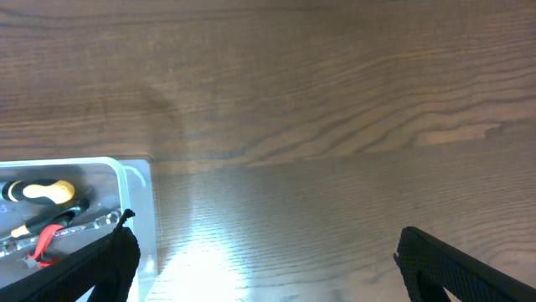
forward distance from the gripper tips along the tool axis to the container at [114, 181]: 22.7 centimeters
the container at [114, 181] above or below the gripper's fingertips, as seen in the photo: above
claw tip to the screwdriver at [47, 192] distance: 34.1 centimeters
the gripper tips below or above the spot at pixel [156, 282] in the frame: above
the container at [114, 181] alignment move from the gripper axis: left 19.7 centimeters; down 11.1 centimeters
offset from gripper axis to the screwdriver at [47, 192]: left 25.9 centimeters; down 10.6 centimeters
